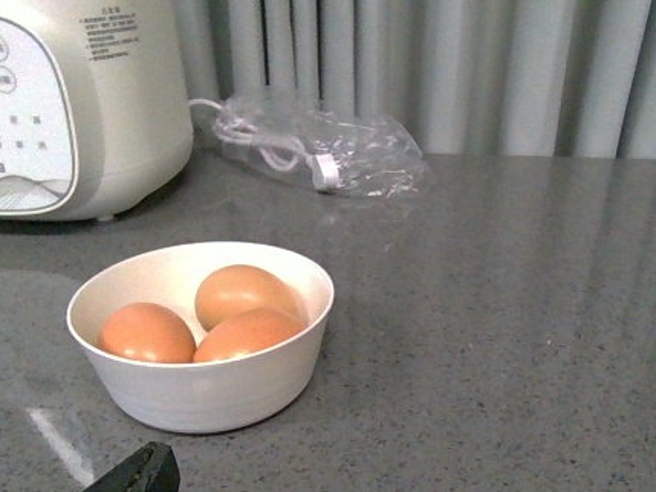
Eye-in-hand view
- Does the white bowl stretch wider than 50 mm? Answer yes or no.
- Yes.
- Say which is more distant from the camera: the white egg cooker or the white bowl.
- The white egg cooker is further away.
